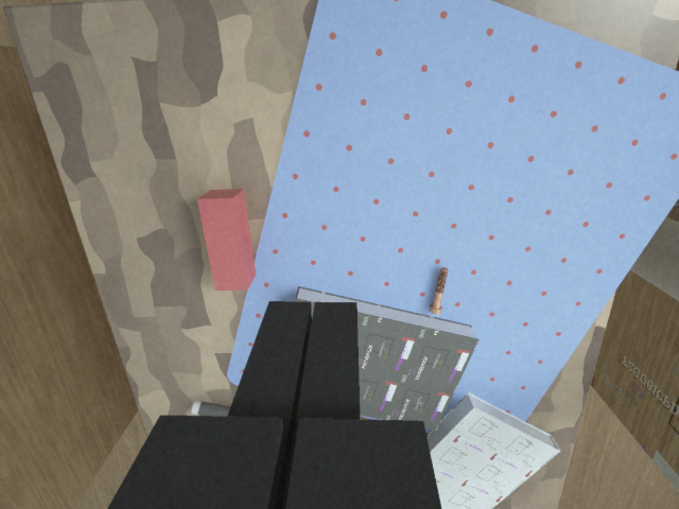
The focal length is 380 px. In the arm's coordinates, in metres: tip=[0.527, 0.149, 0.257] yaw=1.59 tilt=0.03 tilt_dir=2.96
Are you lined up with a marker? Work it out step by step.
Marker: pixel (209, 408)
Spot straight below the gripper: (336, 170)
Error right in the image ≈ -0.148 m
Error up in the image ≈ -0.272 m
Image right, in the arm's axes = (cos(yaw), sin(yaw)) = (cos(1.59), sin(1.59)) = (-0.019, 1.000)
Image up, in the arm's axes = (-sin(yaw), cos(yaw)) = (-1.000, -0.019)
Move = error right · image right + error up · image up = -0.148 · (-0.019, 1.000) + (-0.272) · (-1.000, -0.019) = (0.275, -0.143) m
Goal = tip + move = (0.527, 0.149) + (0.275, -0.143) = (0.802, 0.006) m
Distance to move = √(0.275² + (-0.143)²) = 0.310 m
Lined up (within 0.02 m)? 0.310 ≥ 0.02, so no
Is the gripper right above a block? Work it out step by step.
Block: pixel (227, 239)
Spot straight below the gripper: (336, 170)
Error right in the image ≈ -0.095 m
Error up in the image ≈ -0.053 m
Image right, in the arm's axes = (cos(yaw), sin(yaw)) = (cos(1.59), sin(1.59)) = (-0.019, 1.000)
Image up, in the arm's axes = (-sin(yaw), cos(yaw)) = (-1.000, -0.019)
Move = error right · image right + error up · image up = -0.095 · (-0.019, 1.000) + (-0.053) · (-1.000, -0.019) = (0.055, -0.094) m
Goal = tip + move = (0.527, 0.149) + (0.055, -0.094) = (0.582, 0.055) m
Distance to move = √(0.055² + (-0.094)²) = 0.109 m
Lined up (within 0.02 m)? 0.109 ≥ 0.02, so no
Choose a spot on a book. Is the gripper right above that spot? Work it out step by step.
Book: pixel (404, 360)
Spot straight below the gripper: (336, 170)
Error right in the image ≈ 0.068 m
Error up in the image ≈ -0.187 m
Image right, in the arm's axes = (cos(yaw), sin(yaw)) = (cos(1.59), sin(1.59)) = (-0.019, 1.000)
Image up, in the arm's axes = (-sin(yaw), cos(yaw)) = (-1.000, -0.019)
Move = error right · image right + error up · image up = 0.068 · (-0.019, 1.000) + (-0.187) · (-1.000, -0.019) = (0.186, 0.072) m
Goal = tip + move = (0.527, 0.149) + (0.186, 0.072) = (0.713, 0.221) m
Distance to move = √(0.186² + 0.072²) = 0.199 m
Lined up (within 0.02 m)? 0.199 ≥ 0.02, so no
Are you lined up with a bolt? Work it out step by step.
Bolt: pixel (438, 292)
Spot straight below the gripper: (336, 170)
Error right in the image ≈ 0.100 m
Error up in the image ≈ -0.117 m
Image right, in the arm's axes = (cos(yaw), sin(yaw)) = (cos(1.59), sin(1.59)) = (-0.019, 1.000)
Image up, in the arm's axes = (-sin(yaw), cos(yaw)) = (-1.000, -0.019)
Move = error right · image right + error up · image up = 0.100 · (-0.019, 1.000) + (-0.117) · (-1.000, -0.019) = (0.115, 0.102) m
Goal = tip + move = (0.527, 0.149) + (0.115, 0.102) = (0.642, 0.251) m
Distance to move = √(0.115² + 0.102²) = 0.154 m
Lined up (within 0.02 m)? 0.154 ≥ 0.02, so no
